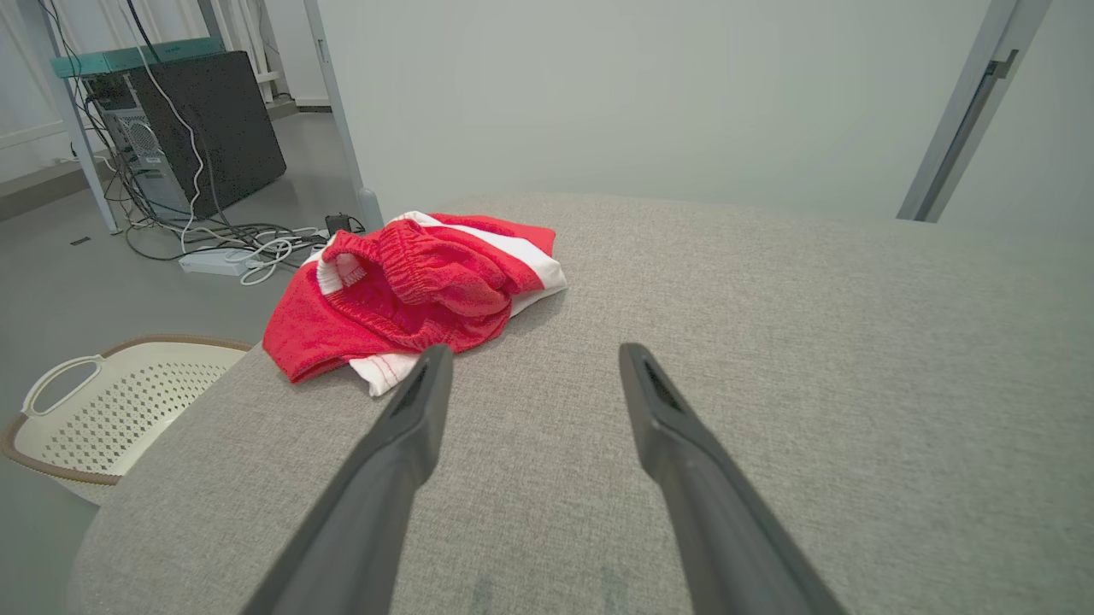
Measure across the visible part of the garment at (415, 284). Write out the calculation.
Real size: about 17.4 cm
Opposite edges: (271, 357), (532, 226)
Size in pixels = sqrt((532 - 271)^2 + (357 - 226)^2) = 292 px
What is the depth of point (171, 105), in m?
1.073
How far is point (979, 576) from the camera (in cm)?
14.5
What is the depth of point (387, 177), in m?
0.847
